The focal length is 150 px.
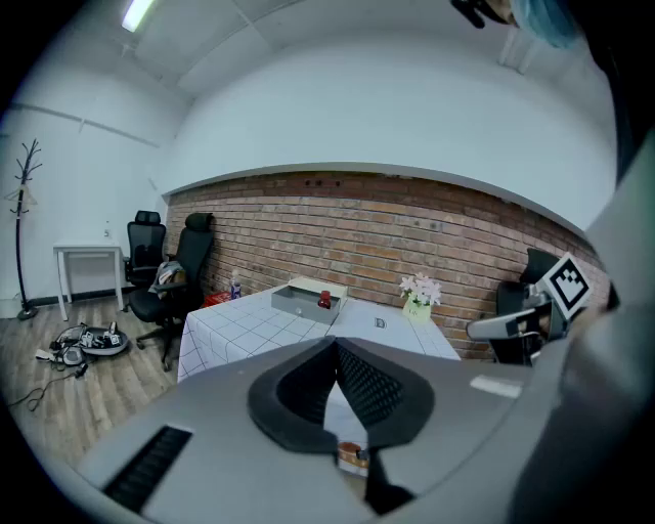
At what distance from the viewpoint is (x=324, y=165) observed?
0.738m

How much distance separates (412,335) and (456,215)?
2.081ft

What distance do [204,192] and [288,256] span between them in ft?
4.120

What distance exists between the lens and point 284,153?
0.773 m

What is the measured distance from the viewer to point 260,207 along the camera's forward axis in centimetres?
100.3

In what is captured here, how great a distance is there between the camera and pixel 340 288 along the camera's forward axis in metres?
0.700

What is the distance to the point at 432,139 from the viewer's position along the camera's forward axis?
53.3 cm

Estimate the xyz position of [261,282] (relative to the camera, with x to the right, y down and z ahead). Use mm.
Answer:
(-468, 151, 1013)

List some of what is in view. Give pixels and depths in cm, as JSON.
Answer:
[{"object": "box", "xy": [297, 304], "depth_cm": 51.9}, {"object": "bottle", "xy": [324, 299], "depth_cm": 50.7}]

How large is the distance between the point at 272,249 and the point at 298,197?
0.373 meters

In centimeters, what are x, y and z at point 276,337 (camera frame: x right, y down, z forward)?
(-14.1, 20.6, 38.2)

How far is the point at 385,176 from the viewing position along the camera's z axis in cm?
74.7

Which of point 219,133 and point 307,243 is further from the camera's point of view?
point 219,133

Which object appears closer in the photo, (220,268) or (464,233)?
(464,233)

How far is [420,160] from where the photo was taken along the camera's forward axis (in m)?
0.563

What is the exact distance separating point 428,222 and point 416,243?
0.410 feet

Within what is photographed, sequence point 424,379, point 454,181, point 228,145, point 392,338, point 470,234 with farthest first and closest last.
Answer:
1. point 228,145
2. point 470,234
3. point 454,181
4. point 392,338
5. point 424,379

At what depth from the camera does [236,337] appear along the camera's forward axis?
0.338 meters
